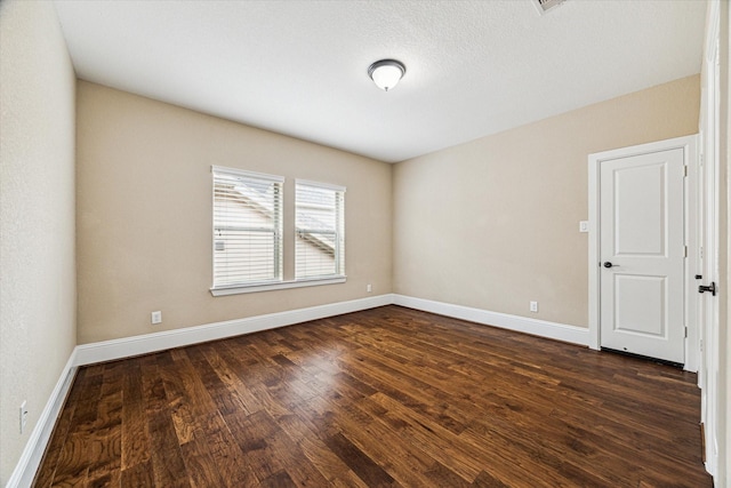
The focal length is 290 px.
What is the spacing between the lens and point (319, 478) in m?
1.41

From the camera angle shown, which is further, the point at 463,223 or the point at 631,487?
the point at 463,223

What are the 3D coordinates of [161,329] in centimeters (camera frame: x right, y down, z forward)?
(-218, 91, 313)

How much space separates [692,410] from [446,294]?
2.85 m

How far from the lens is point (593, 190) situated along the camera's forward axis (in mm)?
3170

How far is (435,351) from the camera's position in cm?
310

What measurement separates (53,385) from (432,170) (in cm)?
482

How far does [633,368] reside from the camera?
267 centimetres

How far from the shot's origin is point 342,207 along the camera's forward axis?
480cm

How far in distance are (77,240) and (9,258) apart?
181 centimetres

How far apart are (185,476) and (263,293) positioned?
2552 mm

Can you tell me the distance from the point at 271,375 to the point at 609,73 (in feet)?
13.2

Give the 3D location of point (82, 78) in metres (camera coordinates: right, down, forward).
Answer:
(-2.63, -1.54, 2.72)

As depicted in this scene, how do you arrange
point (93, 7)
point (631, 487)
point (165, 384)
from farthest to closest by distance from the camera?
point (165, 384)
point (93, 7)
point (631, 487)

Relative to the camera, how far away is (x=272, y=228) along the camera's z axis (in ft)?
13.1

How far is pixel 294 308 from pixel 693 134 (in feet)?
15.3

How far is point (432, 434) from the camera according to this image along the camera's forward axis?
68.2 inches

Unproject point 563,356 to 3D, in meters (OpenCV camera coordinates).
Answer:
(2.01, 1.14, 2.97)

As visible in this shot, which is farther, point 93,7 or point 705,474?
point 93,7

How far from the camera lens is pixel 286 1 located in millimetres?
1868

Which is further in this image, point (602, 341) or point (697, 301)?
point (602, 341)

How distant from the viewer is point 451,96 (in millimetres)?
3053

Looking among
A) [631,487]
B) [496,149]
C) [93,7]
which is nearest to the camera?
[631,487]
